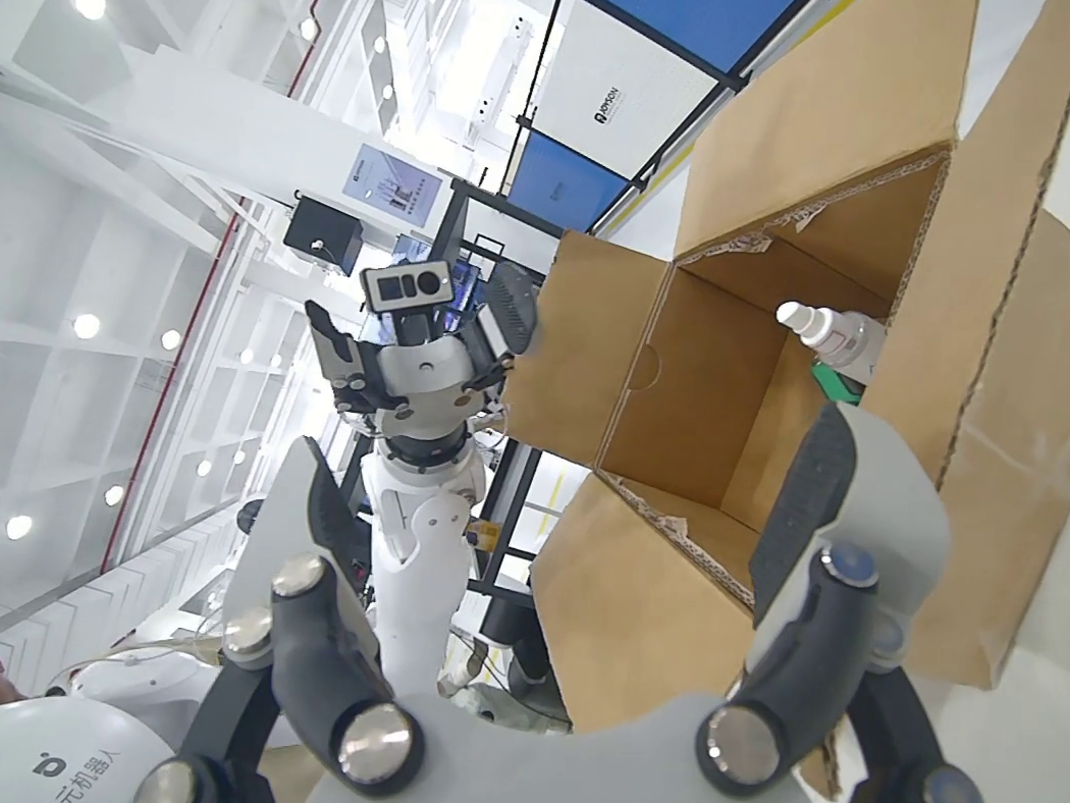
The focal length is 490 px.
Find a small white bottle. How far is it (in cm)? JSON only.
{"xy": [845, 340], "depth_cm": 30.9}
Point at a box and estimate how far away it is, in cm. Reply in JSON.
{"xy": [836, 186], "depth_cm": 27.9}
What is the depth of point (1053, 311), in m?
0.230
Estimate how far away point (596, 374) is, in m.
0.512
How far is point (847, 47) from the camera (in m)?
0.285
